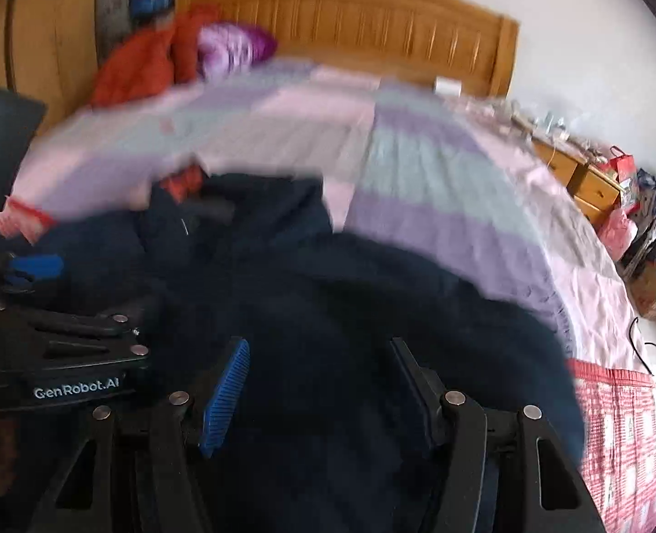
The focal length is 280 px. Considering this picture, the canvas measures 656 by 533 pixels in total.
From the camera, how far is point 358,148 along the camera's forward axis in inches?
19.97

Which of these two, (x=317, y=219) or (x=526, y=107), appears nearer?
(x=317, y=219)

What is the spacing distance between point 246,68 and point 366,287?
55.99 inches

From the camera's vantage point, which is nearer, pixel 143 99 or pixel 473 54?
pixel 143 99

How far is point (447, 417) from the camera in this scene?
68mm

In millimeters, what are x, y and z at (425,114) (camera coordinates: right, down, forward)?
(333, -512, 809)

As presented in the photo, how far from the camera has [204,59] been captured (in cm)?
86.7

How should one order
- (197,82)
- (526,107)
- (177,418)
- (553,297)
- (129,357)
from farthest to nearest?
(526,107) → (197,82) → (553,297) → (129,357) → (177,418)

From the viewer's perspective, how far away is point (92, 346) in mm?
99

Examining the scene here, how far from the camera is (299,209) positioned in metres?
0.26

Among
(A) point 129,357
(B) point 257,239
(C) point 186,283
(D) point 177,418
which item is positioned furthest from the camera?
(B) point 257,239

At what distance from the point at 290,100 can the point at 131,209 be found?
25.70 inches

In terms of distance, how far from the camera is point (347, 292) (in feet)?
0.65

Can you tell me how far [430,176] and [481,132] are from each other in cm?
58.9

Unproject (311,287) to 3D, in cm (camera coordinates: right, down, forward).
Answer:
(-1.2, 1.5, 20.1)

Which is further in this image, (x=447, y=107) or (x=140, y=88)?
(x=447, y=107)

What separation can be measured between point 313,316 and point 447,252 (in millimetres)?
212

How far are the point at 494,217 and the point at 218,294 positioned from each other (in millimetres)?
420

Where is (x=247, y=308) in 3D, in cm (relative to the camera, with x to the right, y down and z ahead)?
(-5.4, 2.9, 18.5)

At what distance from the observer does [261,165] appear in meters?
0.43

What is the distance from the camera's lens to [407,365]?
0.10m

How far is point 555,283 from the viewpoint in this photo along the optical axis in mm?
313

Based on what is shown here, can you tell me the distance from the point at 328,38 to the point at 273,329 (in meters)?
1.62
